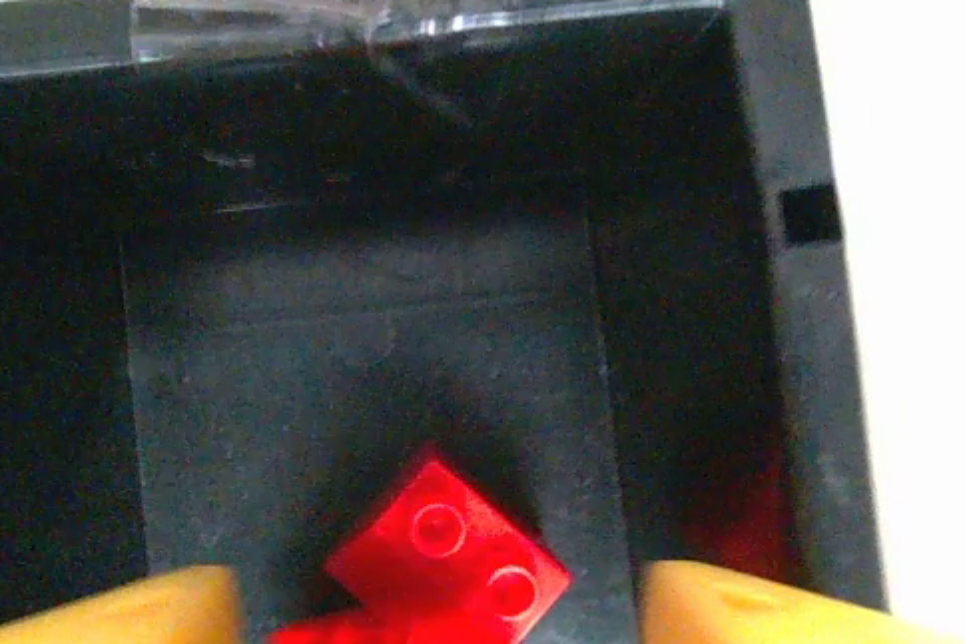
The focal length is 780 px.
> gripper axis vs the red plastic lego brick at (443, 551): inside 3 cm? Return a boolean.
True
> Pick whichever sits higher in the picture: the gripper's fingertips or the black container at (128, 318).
The black container at (128, 318).
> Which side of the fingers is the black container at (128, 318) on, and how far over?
6.4 cm left.
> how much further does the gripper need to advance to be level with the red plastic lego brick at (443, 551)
2.8 cm.
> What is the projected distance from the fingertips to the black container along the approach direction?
7.3 cm.
